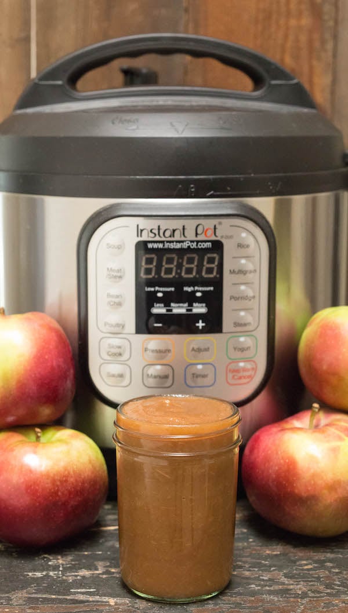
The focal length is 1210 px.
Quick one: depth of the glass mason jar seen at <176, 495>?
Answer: The estimated depth of the glass mason jar seen at <176, 495> from the camera is 30.4 in.
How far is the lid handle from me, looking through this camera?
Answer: The distance between the lens and the lid handle is 37.9 in.
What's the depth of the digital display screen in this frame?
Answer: The distance between the camera and the digital display screen comes out to 34.6 in.
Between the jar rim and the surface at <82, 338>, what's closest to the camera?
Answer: Measured from the camera, the closer of the jar rim and the surface at <82, 338> is the jar rim.
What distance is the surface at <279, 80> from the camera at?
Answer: The estimated depth of the surface at <279, 80> from the camera is 37.7 in.
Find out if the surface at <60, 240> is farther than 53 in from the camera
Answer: No
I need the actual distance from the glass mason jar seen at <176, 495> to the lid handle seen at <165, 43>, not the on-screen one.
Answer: Between the glass mason jar seen at <176, 495> and the lid handle seen at <165, 43>, the distance is 15.0 in.
